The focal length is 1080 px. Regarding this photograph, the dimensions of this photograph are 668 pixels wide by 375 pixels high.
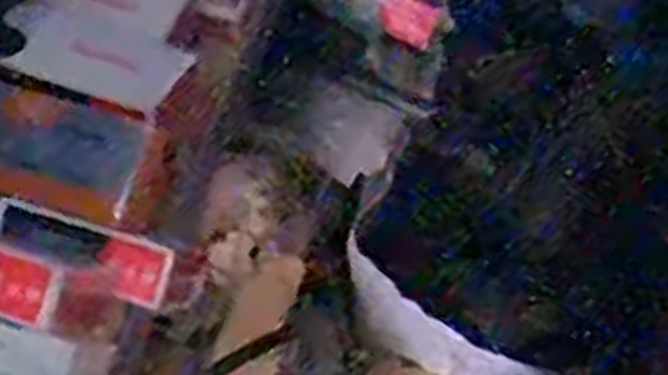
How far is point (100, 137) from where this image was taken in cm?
45.8

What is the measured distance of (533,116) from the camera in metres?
0.80

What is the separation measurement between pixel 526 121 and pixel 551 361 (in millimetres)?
179

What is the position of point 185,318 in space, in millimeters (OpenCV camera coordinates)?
(-94, 83, 686)

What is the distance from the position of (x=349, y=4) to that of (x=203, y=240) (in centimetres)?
23.7

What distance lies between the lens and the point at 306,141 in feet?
2.69

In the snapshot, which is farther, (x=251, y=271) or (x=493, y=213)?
(x=493, y=213)

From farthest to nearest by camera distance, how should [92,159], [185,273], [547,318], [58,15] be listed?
[547,318], [185,273], [58,15], [92,159]

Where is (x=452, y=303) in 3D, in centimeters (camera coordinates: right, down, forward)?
(8.8, 8.6, 79.6)

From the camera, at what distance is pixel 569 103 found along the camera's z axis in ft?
2.58

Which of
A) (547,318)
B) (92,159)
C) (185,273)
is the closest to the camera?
(92,159)

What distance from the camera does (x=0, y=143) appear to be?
1.514 feet

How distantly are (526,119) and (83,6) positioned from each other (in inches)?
15.45

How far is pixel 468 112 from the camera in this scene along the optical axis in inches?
32.47

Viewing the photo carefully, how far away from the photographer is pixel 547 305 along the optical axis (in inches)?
31.12

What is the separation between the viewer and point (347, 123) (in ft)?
2.68

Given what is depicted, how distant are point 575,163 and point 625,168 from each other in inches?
1.49

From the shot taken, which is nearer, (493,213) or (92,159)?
(92,159)

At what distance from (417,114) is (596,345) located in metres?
0.22

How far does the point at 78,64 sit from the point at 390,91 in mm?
369

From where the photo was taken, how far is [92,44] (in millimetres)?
500

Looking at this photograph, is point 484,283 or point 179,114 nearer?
point 179,114

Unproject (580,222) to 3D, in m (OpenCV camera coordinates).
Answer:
(0.182, 0.026, 0.789)
